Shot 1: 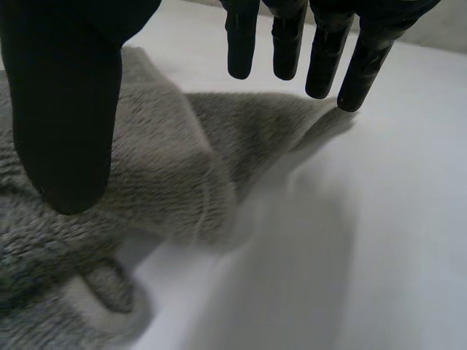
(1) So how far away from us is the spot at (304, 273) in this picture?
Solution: About 223 millimeters.
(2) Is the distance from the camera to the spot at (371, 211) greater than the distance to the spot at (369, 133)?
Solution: nope
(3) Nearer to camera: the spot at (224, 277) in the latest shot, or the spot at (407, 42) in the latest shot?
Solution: That's the spot at (224, 277) in the latest shot.
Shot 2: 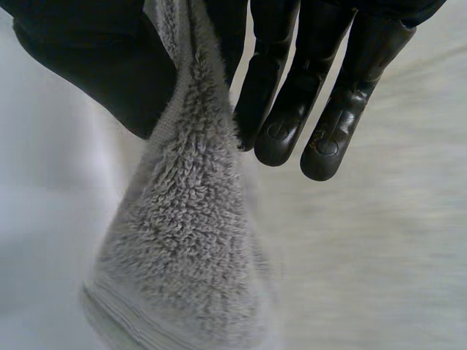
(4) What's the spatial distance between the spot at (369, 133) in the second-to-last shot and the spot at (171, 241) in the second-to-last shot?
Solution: roughly 248 millimeters
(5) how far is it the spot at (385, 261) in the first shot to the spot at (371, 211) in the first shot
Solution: It comes to 47 millimeters.
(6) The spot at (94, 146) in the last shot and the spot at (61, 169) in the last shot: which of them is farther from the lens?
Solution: The spot at (94, 146) in the last shot, by depth.
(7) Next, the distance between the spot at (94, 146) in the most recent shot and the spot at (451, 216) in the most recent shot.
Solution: Estimated: 740 millimeters.
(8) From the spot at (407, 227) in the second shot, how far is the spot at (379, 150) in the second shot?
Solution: Roughly 163 millimeters.
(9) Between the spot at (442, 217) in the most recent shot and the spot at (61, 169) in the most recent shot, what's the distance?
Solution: I'd say 714 millimeters.
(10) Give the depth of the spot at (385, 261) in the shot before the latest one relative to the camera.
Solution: About 231 millimeters from the camera.
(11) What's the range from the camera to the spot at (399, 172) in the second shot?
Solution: Roughly 588 millimeters.
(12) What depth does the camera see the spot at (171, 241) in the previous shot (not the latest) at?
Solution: It's 235 millimeters away.
